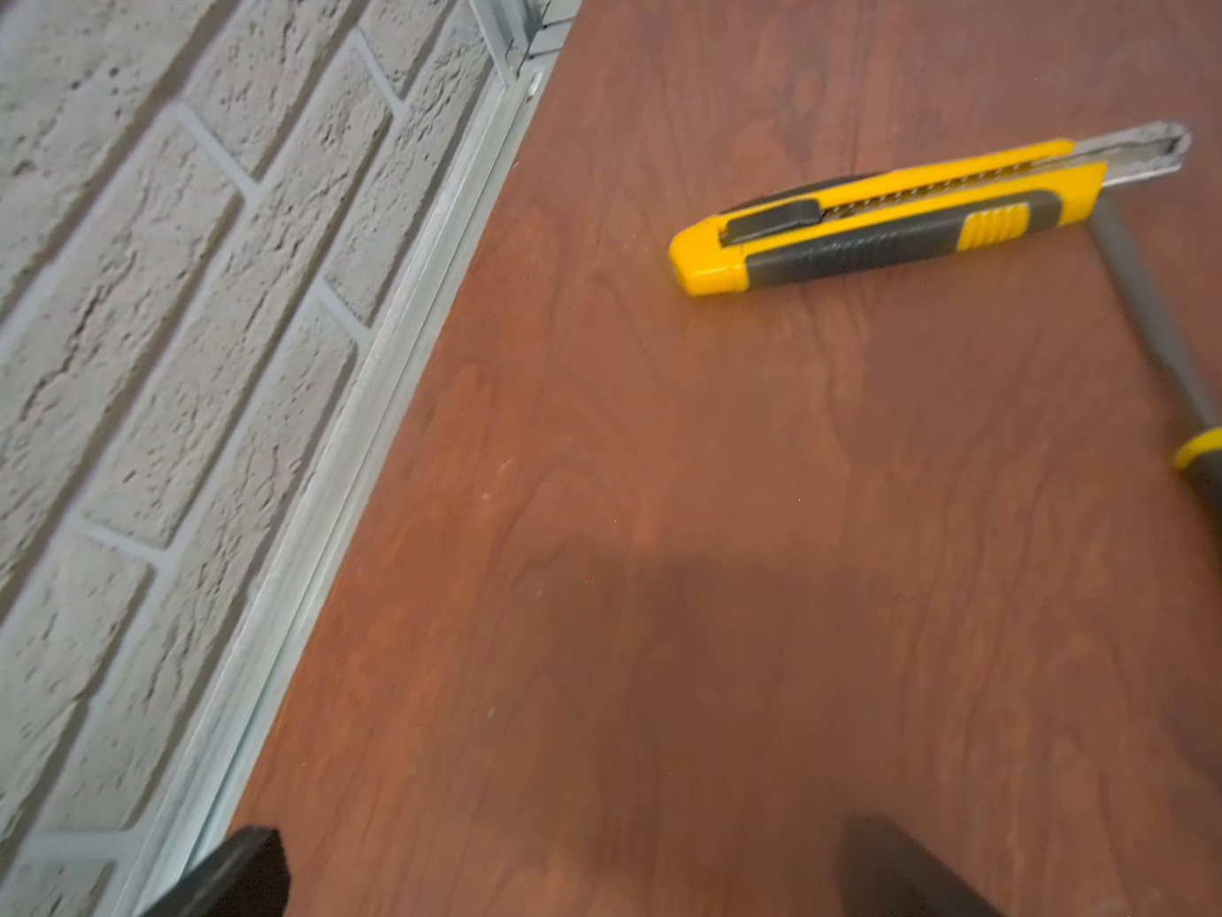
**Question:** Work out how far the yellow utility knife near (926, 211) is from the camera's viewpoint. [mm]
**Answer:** about 207 mm

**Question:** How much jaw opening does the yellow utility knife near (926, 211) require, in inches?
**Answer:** about 1.3 in

